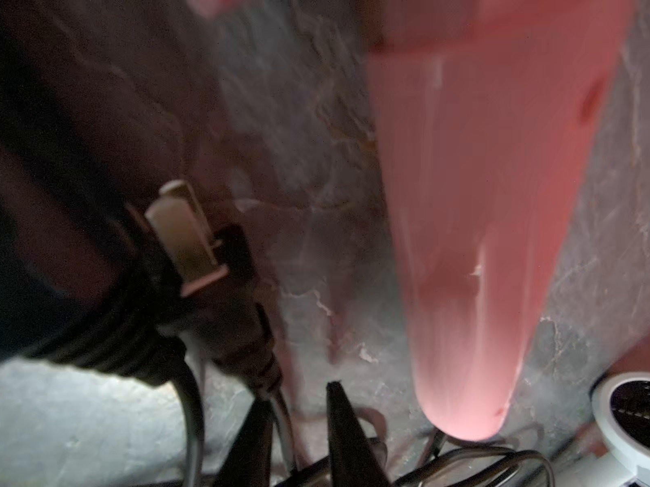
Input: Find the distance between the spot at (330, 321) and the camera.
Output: About 9.6 centimetres.
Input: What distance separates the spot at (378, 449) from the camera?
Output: About 13.5 centimetres.
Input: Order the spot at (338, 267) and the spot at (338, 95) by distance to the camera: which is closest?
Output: The spot at (338, 95).
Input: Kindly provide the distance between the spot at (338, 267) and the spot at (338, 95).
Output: About 4.6 centimetres.
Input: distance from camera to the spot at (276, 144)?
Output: About 6.5 centimetres.
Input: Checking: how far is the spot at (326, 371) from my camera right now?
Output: About 10.5 centimetres.
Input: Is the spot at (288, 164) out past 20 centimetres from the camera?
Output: No.
